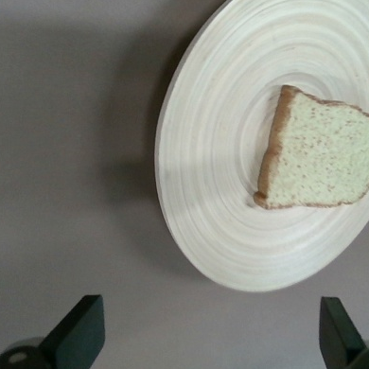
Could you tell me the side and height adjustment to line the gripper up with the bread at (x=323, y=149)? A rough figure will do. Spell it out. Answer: Ten centimetres right / eight centimetres up.
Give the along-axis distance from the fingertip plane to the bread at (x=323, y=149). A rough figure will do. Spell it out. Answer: Twenty-one centimetres.
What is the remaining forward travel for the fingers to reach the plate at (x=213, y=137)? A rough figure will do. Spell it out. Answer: Sixteen centimetres.
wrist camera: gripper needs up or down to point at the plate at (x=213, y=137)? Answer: Up.
